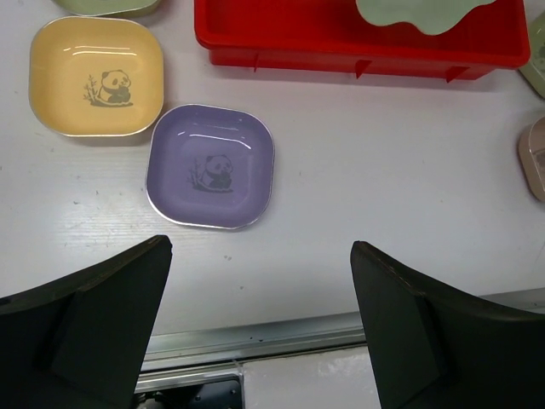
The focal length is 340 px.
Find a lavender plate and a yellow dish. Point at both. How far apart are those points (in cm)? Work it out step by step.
Lavender plate: at (209, 179), depth ≈ 42.2 cm
Yellow dish: at (97, 85), depth ≈ 40.8 cm
Offset across the image ≈ 17.8 cm
Depth offset = 42.2 - 40.8 = 1.4 cm
Straight-line distance = √(offset across the image² + depth offset²) = √(17.8² + 1.4²) = 17.9 cm
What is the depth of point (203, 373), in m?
0.39
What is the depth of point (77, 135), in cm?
38.3
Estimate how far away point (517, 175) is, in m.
0.51
